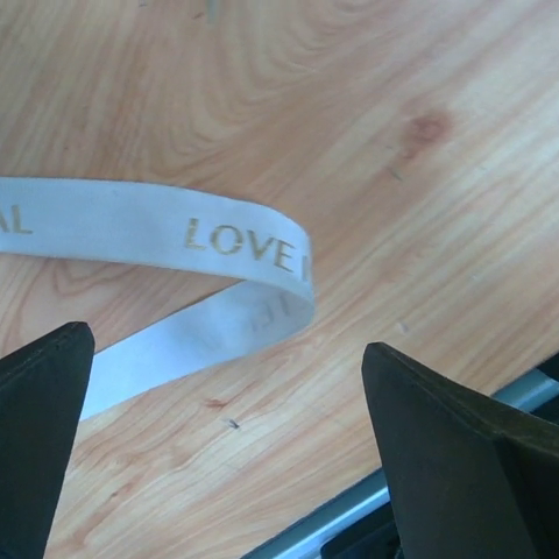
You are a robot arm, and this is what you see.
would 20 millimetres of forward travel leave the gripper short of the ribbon yes
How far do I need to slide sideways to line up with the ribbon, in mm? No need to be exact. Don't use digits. left by twenty-six millimetres
